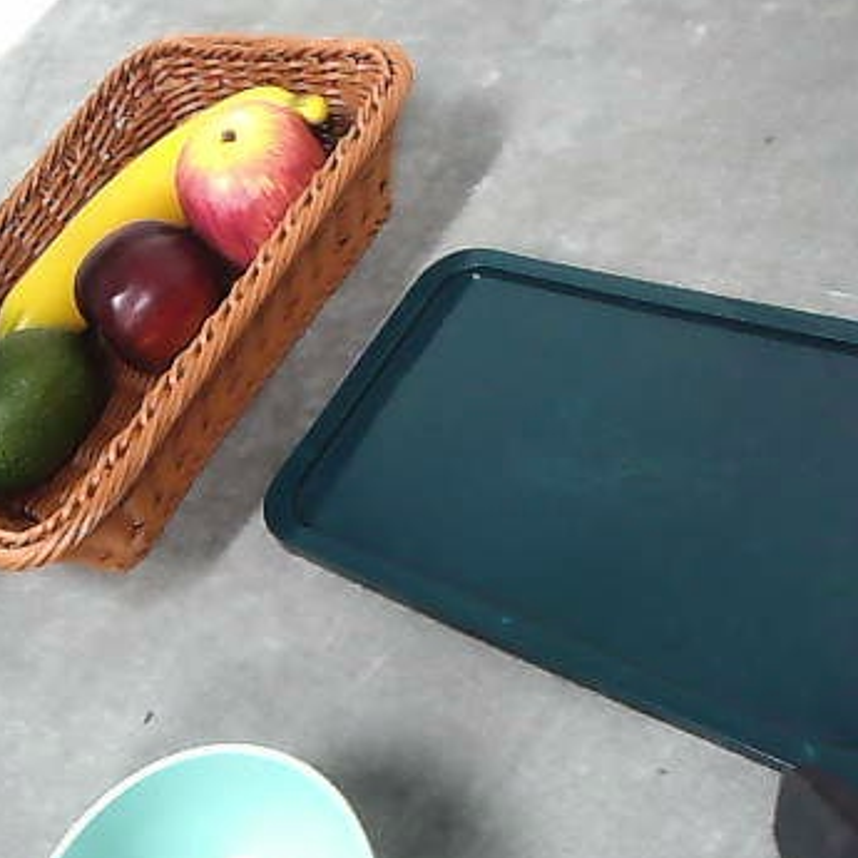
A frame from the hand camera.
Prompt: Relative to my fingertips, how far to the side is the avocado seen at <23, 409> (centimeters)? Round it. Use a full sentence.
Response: In the left-right direction, the avocado seen at <23, 409> is displaced from the claw by 15 centimeters to the left.

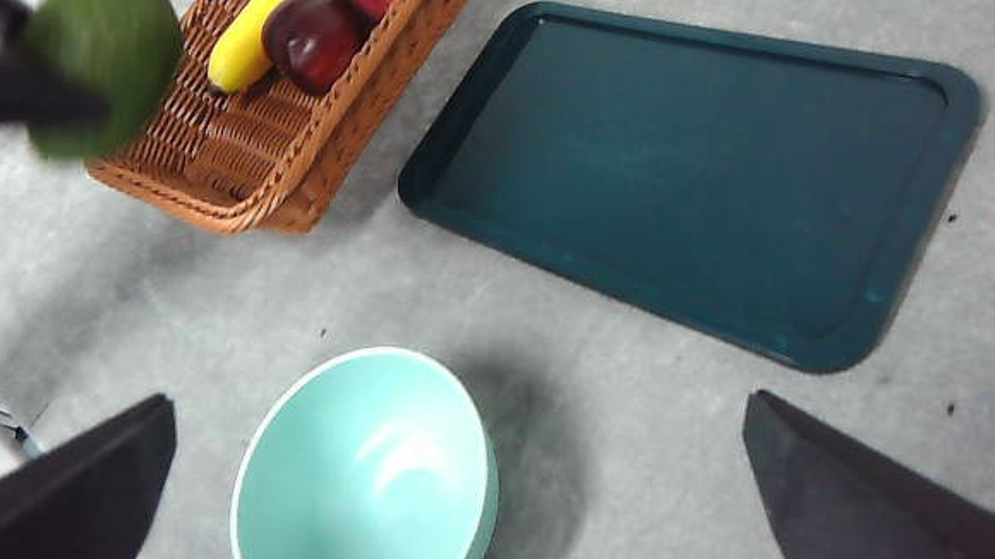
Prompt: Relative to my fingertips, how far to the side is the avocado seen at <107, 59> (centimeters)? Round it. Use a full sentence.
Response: In the left-right direction, the avocado seen at <107, 59> is displaced from the claw by 13 centimeters to the left.

